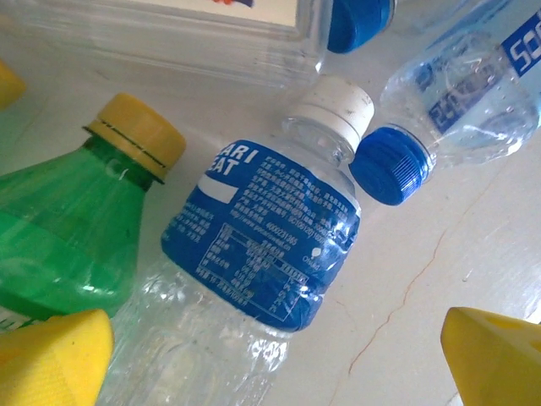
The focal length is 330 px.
1. If this photo were rotated 90 degrees clockwise, would the blue-labelled bottle at pixel (258, 243) be below or above the green bottle at pixel (72, 207)?
Below
2. Using only one horizontal arrow key, which one, right or left, walks a crosshair from the green bottle at pixel (72, 207) onto the blue-labelled bottle at pixel (258, 243)?
Right
